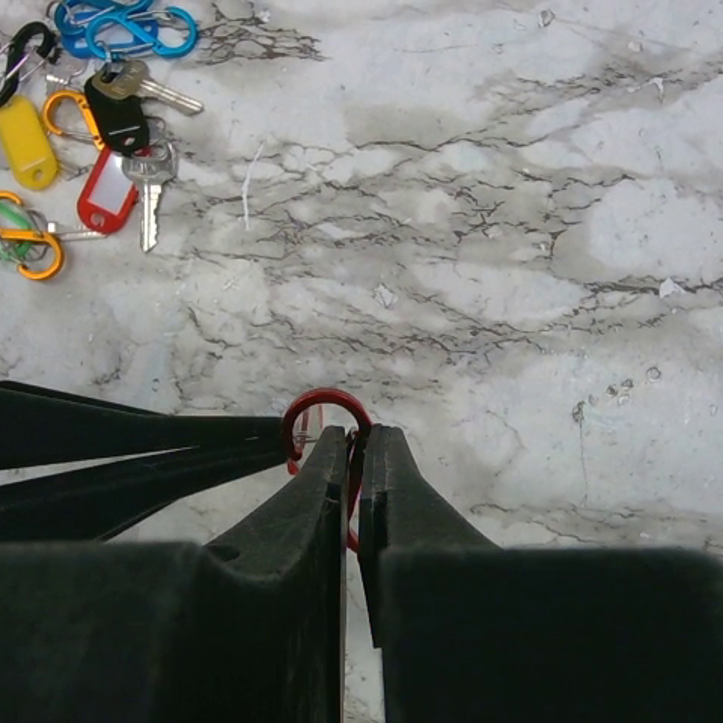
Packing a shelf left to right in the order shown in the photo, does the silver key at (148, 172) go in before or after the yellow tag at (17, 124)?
after
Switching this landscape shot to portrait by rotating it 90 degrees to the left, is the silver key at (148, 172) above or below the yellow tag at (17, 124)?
above
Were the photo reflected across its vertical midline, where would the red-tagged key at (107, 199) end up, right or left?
right
